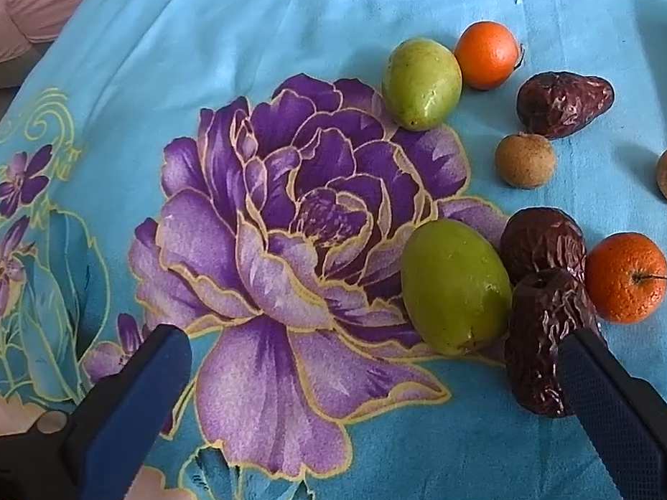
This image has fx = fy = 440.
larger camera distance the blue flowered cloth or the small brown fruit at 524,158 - The blue flowered cloth
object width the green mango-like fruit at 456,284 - 38 millimetres
